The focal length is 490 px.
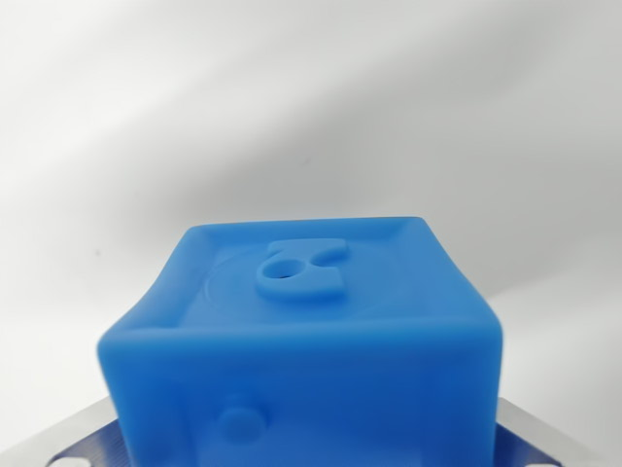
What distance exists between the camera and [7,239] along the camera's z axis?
151 mm

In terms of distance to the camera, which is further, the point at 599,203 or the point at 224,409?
the point at 599,203

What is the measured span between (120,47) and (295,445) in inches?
4.45

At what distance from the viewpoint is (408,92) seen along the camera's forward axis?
13.6 cm

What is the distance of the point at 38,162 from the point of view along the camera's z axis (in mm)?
143

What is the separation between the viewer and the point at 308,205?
0.15 meters

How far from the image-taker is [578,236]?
149mm

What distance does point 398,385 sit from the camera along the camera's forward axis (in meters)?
0.07

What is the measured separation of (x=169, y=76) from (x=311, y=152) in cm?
4.4

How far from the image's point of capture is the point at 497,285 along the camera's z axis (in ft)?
0.51

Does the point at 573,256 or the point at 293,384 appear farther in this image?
the point at 573,256

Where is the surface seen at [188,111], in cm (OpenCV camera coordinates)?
(-3.7, -3.5, 13.8)

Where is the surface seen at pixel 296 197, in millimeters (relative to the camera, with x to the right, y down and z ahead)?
(-7, -11, 146)

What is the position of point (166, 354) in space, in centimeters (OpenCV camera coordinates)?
(-2.1, 1.6, 6.7)

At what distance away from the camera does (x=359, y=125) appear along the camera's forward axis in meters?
0.14

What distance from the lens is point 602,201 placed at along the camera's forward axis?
0.14 m

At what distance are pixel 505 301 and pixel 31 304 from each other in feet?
0.49

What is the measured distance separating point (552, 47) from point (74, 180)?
5.46 inches

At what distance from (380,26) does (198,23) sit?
0.05 metres

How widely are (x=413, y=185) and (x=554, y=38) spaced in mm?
53

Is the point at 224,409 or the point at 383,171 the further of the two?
the point at 383,171

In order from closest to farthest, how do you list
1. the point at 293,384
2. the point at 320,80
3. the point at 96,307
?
1. the point at 293,384
2. the point at 320,80
3. the point at 96,307

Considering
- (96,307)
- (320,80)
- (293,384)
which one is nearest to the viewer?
(293,384)
